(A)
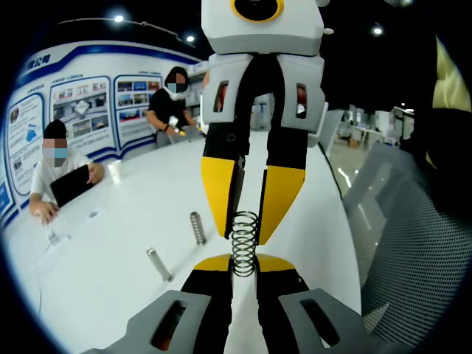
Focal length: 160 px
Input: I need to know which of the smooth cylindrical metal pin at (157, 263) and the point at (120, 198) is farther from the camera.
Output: point at (120, 198)
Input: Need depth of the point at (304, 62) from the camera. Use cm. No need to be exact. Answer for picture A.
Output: 8
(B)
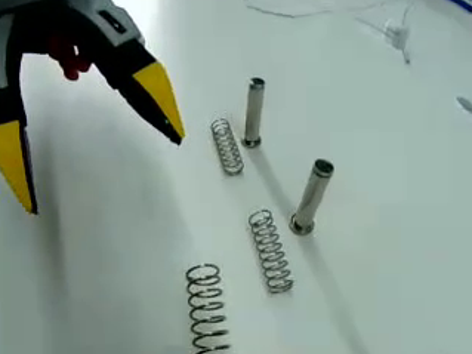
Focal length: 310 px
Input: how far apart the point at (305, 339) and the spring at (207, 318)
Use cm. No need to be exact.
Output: 6
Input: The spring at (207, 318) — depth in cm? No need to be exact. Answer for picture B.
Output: 16
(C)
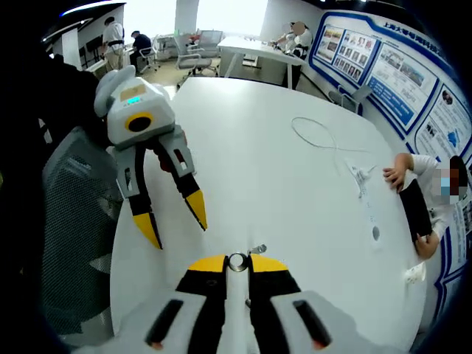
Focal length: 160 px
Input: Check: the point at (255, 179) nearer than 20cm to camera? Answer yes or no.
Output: no
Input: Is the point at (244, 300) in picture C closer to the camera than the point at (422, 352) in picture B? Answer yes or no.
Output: no
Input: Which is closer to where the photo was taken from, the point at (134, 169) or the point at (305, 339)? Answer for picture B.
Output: point at (305, 339)
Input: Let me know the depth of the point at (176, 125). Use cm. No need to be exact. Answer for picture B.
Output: 17
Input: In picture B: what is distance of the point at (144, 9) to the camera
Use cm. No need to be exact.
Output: 50
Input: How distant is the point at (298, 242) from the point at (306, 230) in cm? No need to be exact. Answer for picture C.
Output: 3
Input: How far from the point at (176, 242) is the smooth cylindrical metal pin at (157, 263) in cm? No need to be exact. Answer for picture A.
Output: 9
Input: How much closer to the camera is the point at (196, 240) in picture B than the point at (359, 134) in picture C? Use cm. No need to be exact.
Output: 34
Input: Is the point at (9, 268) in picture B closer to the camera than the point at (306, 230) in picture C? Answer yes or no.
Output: yes
